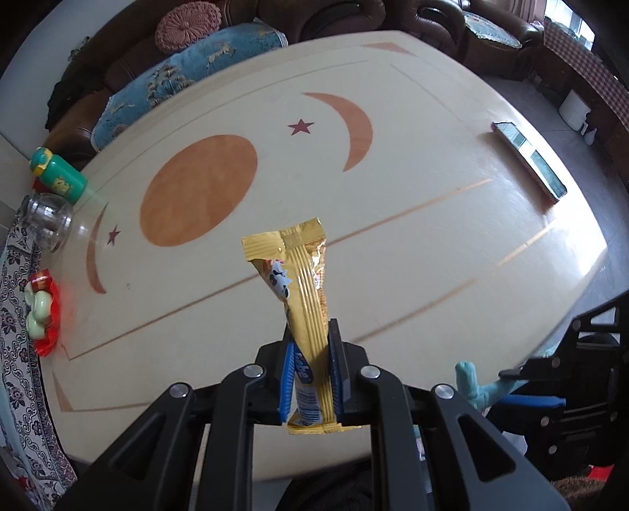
Of the pair the table at (x=432, y=157) and pixel (x=158, y=187), the one farther out is pixel (x=158, y=187).
Looking at pixel (x=491, y=208) and pixel (x=354, y=94), the camera sits closer to pixel (x=491, y=208).
The distance of the table at (x=432, y=157) from pixel (x=145, y=378) is about 0.48 metres.
